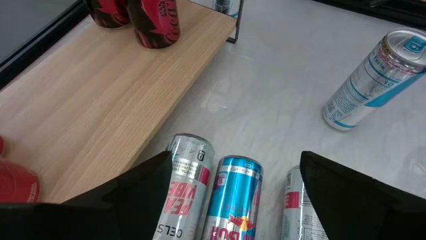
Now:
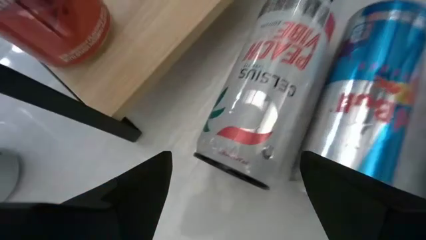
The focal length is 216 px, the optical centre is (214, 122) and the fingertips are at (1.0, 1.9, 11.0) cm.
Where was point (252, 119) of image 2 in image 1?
out of view
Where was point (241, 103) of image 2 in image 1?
out of view
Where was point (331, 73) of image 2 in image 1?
[209, 206]
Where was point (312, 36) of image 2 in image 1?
[191, 188]
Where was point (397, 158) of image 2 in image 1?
out of view
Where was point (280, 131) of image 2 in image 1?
out of view
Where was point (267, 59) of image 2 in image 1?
[162, 213]
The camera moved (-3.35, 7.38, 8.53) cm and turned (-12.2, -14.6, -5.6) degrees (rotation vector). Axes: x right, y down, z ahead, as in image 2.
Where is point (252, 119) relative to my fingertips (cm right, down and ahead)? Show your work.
Same point in image 1: out of view, so can't triangulate
Depth ≈ 11.7 cm
Right of the camera = (x - centre x) * depth / focal length = (252 - 214) * 11.7 / 216 = 2.1 cm
Down from the camera = (y - centre y) * depth / focal length = (119 - 122) * 11.7 / 216 = -0.2 cm
Offset = (right, down, depth) - fingertips = (2.1, -0.2, 11.7) - (1.0, 1.9, 11.0) = (1.1, -2.1, 0.7) cm
Between the fingers? maybe
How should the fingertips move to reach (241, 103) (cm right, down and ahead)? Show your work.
Same point in image 1: out of view, so can't triangulate
Depth ≈ 12.3 cm
Right of the camera = (x - centre x) * depth / focal length = (241 - 214) * 12.3 / 216 = 1.5 cm
Down from the camera = (y - centre y) * depth / focal length = (103 - 122) * 12.3 / 216 = -1.1 cm
Offset = (right, down, depth) - fingertips = (1.5, -1.1, 12.3) - (1.0, 1.9, 11.0) = (0.5, -3.0, 1.3) cm
Between the fingers? no
